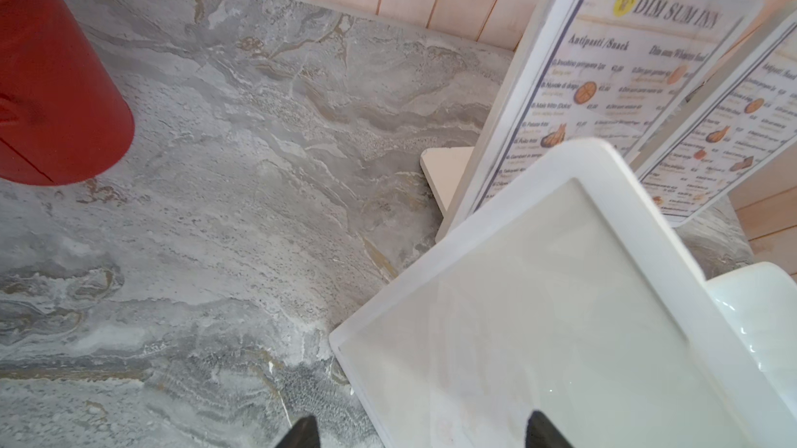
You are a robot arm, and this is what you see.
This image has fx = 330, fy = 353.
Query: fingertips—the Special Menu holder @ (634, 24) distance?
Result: ~22.0 centimetres
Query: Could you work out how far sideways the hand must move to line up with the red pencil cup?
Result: left by 20.9 centimetres
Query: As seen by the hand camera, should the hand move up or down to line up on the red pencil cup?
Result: up
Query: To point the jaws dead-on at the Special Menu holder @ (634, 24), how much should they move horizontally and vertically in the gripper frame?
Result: right by 11.9 centimetres; up by 10.8 centimetres
